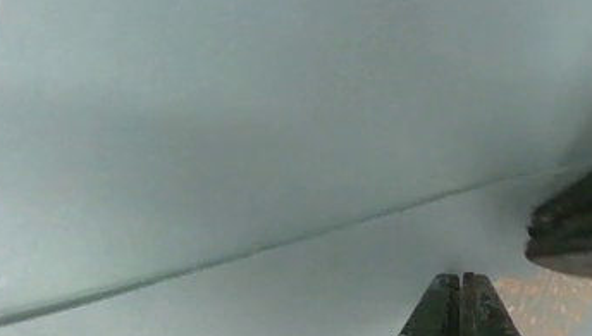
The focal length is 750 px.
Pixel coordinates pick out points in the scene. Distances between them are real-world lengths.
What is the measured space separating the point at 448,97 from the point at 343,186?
25mm

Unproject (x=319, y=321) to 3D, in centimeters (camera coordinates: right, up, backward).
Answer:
(0.5, -3.0, -14.7)

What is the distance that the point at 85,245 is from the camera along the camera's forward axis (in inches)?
5.00

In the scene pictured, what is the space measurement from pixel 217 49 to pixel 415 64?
33 mm

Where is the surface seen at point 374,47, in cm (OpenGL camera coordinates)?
(1.3, 2.0, -12.5)

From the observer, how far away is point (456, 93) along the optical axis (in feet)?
0.436

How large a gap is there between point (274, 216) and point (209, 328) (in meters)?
0.025

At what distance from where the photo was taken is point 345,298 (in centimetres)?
14.5

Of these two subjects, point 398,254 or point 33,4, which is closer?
point 33,4

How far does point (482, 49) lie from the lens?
0.131 metres

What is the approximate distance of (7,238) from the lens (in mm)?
123

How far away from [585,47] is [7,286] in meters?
0.108

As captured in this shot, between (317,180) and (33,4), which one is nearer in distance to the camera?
(33,4)

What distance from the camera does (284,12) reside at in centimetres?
11.9

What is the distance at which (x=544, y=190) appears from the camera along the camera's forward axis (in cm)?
14.8

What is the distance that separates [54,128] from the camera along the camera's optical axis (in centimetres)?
11.8

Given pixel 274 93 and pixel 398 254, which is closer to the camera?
pixel 274 93

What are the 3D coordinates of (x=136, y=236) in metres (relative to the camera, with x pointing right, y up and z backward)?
(-0.025, -0.011, -0.129)

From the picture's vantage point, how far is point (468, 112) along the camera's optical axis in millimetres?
136

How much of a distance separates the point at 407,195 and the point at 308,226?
0.76 inches

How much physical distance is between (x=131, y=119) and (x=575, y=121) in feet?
0.272
